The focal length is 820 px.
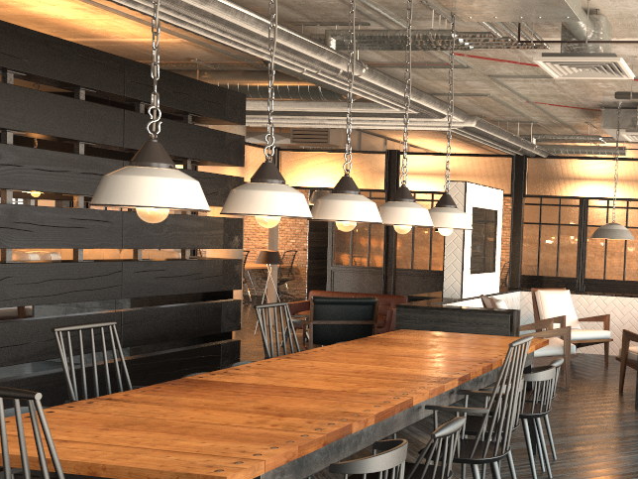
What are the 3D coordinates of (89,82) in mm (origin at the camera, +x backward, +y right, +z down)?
(-6929, -1538, -1109)

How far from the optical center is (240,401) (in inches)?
145

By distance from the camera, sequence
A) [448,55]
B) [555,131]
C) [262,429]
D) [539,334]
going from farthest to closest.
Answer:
[555,131] → [539,334] → [448,55] → [262,429]

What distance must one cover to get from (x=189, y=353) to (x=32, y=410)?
5.29m

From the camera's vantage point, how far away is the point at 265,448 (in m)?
2.87

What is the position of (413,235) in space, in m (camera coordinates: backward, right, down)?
(-13.77, 1.49, -0.08)

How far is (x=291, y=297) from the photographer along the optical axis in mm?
19217

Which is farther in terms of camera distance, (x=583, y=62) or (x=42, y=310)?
(x=42, y=310)

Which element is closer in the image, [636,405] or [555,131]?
[636,405]

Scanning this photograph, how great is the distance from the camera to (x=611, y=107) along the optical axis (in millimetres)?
9253

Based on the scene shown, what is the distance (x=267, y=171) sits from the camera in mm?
3688

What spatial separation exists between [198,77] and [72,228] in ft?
8.78

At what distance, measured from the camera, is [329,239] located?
571 inches

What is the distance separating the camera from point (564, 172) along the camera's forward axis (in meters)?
11.5

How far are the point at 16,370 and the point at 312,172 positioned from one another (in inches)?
293

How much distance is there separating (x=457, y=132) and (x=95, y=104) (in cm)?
419

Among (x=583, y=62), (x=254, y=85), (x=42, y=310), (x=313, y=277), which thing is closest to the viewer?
(x=583, y=62)

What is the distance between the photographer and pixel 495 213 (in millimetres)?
10003

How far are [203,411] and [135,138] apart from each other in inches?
165

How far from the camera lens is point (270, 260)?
12.6 meters

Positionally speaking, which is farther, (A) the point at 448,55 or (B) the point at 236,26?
(A) the point at 448,55

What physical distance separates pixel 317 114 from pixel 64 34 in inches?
89.4

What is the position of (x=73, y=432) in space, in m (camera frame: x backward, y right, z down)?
(-3.18, -0.78, 0.66)
